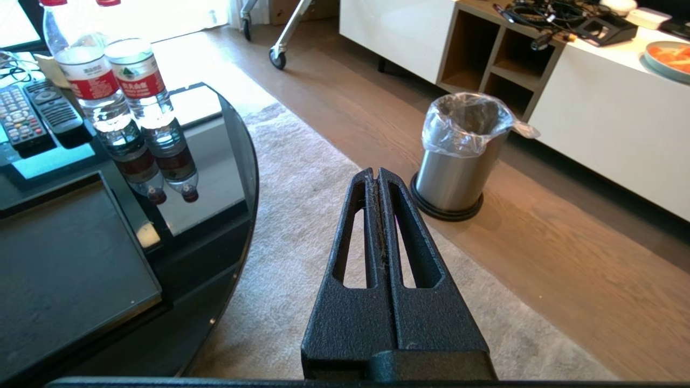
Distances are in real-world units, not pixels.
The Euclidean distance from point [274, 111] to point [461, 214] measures 820 millimeters.
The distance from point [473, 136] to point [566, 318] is 501 millimeters.
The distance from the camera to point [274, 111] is 1394 millimeters.
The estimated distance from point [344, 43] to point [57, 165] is 1608 millimeters.
